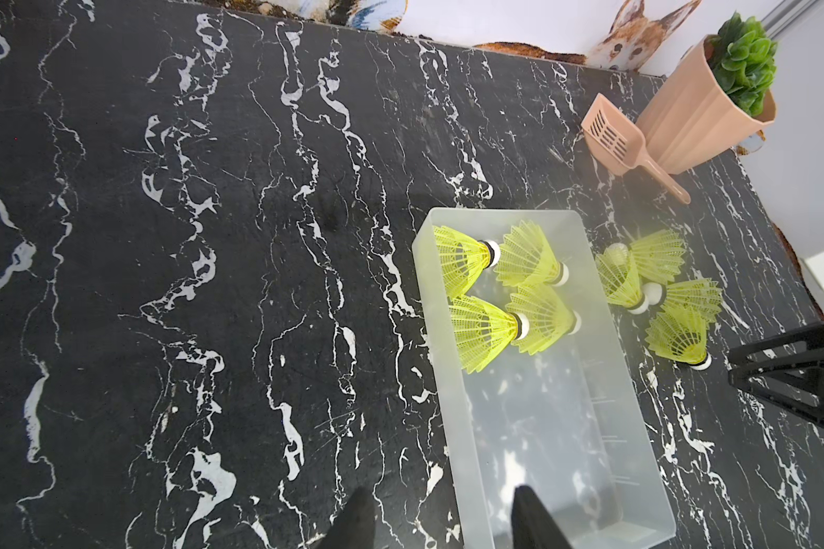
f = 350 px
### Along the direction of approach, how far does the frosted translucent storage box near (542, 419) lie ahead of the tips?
0.196 metres

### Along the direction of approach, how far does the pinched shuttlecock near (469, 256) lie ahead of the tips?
0.222 metres

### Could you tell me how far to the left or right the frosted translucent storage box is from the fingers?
right by 0.094 metres

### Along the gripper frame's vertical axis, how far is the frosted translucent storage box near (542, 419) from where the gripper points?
down by 0.158 metres

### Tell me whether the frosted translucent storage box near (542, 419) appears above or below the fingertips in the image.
above

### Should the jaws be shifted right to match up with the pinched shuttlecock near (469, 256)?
yes

